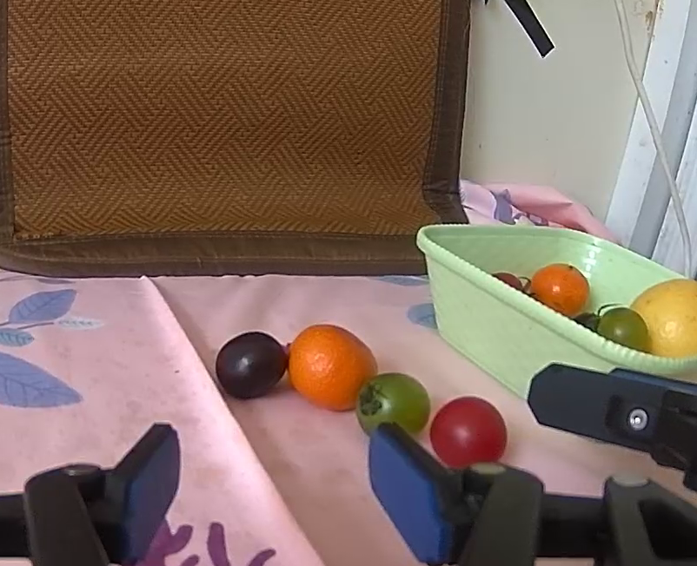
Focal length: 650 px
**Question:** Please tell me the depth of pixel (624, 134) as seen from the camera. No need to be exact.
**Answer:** 66 cm

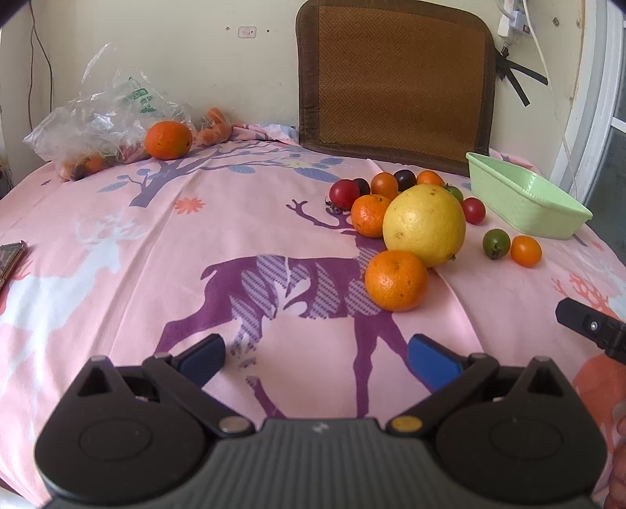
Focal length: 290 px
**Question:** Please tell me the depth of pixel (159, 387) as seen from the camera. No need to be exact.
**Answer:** 7 cm

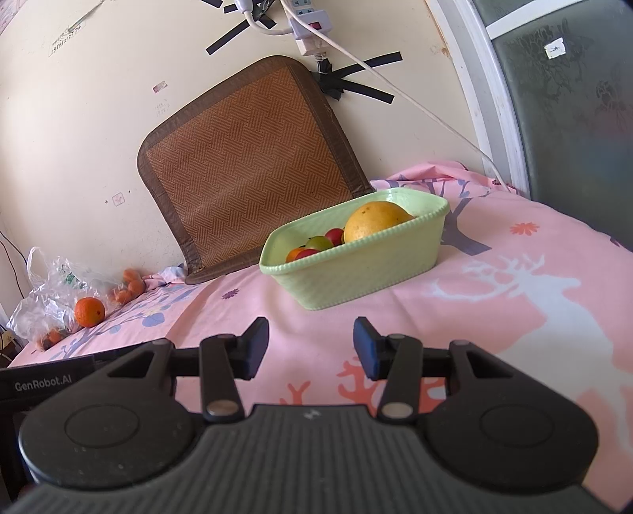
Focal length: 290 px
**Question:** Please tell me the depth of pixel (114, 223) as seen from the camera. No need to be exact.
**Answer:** 58 cm

